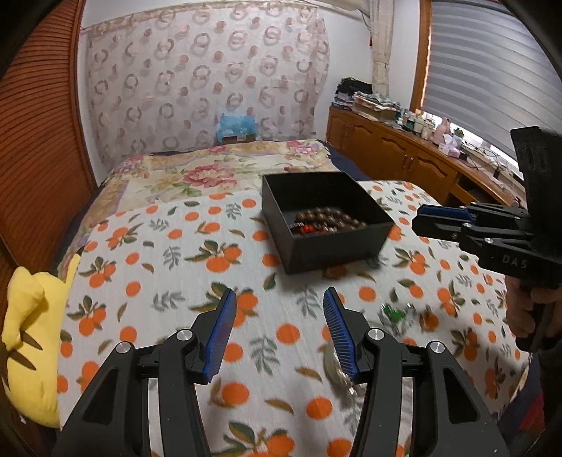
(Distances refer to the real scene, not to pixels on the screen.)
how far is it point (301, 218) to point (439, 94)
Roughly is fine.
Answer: About 200 cm.
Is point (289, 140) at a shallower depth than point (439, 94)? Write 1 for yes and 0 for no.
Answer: 0
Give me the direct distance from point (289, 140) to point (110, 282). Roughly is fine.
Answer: About 211 cm.
